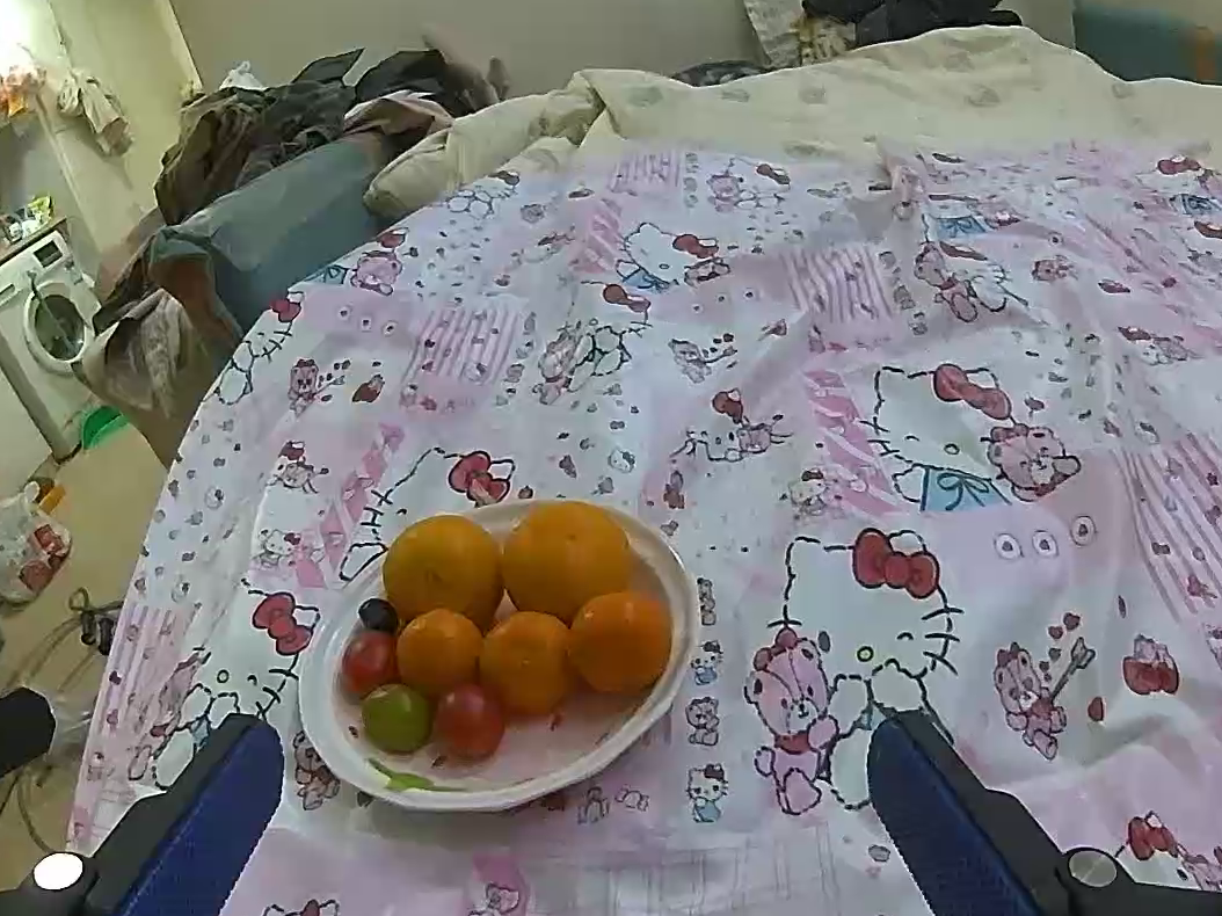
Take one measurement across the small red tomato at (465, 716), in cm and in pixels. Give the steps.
Physical size ≈ 3.3 cm
Edge pixels: (448, 692), (491, 754)
Size in pixels = √((491 − 448)² + (754 − 692)²) = 75 px
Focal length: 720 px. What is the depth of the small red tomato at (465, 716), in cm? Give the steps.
Distance from the camera = focal length × physical size ÷ size in pixels = 720 × 3.3 ÷ 75 = 31.7 cm
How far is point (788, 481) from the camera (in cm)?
37.8
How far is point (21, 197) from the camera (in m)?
2.118
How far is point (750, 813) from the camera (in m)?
0.249
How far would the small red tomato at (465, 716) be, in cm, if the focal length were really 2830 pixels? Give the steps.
Distance from the camera = focal length × physical size ÷ size in pixels = 2830 × 3.3 ÷ 75 = 124.5 cm
